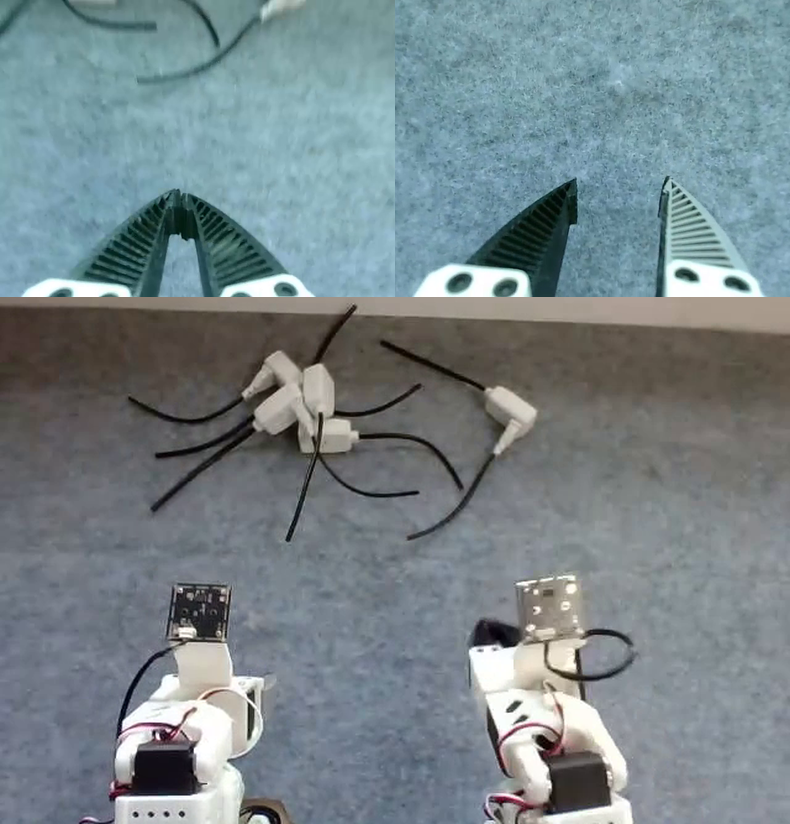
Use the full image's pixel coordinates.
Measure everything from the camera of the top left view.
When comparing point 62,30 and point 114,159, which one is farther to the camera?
point 62,30

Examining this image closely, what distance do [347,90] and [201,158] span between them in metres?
0.13

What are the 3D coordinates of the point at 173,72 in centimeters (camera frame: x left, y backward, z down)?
(2.5, -22.2, -6.1)

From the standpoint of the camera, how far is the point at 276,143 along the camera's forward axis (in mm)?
193

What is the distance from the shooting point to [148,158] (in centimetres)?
18.7

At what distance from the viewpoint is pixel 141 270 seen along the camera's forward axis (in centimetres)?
8.1

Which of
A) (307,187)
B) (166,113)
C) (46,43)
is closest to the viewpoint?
(307,187)

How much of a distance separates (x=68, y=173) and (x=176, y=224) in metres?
0.11

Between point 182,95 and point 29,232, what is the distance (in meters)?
0.13

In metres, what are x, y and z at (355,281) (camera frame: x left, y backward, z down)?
(-0.082, -0.153, 0.072)

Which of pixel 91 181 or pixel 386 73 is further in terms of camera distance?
pixel 386 73

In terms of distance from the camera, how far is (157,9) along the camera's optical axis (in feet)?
0.85

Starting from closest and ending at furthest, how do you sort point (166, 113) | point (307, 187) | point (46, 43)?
point (307, 187) < point (166, 113) < point (46, 43)

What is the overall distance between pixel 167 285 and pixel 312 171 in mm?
114

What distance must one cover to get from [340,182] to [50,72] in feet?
0.75

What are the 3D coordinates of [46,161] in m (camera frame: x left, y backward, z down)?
(0.106, -0.187, 0.008)

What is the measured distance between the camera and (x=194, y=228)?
0.10 m

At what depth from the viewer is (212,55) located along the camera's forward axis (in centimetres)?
23.1

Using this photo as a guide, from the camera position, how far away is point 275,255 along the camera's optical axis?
160 millimetres

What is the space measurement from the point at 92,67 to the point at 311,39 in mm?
186

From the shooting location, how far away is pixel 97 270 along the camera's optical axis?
3.16 inches

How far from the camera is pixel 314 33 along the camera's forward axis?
245 mm

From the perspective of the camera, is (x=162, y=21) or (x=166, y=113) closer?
(x=166, y=113)
